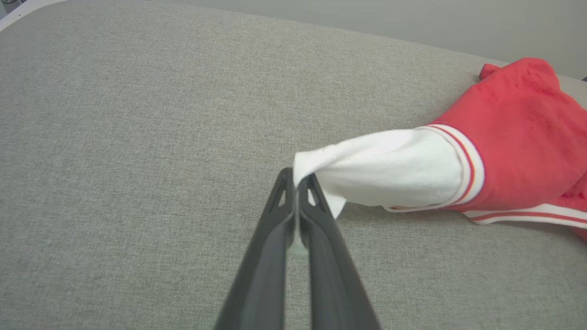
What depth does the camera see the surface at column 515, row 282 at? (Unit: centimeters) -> The camera is 19 centimeters from the surface at column 515, row 282.
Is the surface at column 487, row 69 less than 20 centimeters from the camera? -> No.
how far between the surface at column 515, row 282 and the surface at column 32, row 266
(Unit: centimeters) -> Best guess: 34 centimeters.
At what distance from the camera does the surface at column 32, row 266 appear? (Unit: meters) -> It's roughly 0.14 meters from the lens.
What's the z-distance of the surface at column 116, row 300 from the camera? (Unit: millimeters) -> It's about 143 millimeters away.
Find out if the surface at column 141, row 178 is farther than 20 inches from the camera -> No.
